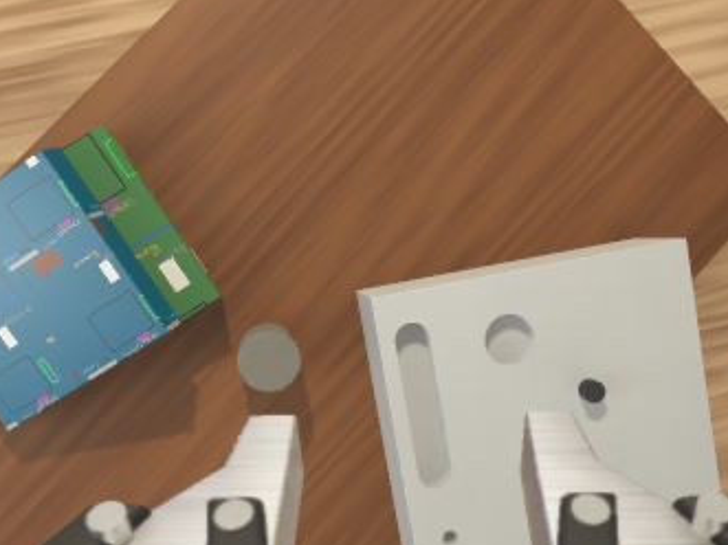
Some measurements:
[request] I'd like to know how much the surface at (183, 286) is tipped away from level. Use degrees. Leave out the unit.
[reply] 0
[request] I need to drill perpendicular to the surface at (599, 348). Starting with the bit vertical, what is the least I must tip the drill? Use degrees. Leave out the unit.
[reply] 0
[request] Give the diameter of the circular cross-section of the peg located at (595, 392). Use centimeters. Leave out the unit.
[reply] 1
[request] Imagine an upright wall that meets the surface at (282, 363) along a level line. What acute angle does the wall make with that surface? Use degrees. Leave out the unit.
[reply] 90
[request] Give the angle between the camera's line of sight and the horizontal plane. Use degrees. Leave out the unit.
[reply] 82
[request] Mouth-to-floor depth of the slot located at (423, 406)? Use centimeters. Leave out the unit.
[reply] 1
